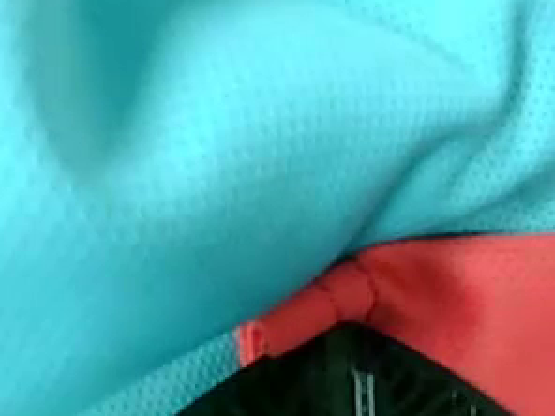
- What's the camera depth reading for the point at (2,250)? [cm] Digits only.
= 9.6
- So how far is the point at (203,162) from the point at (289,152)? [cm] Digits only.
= 1.1
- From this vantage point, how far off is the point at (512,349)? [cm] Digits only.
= 12.0
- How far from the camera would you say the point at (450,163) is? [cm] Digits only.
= 11.7
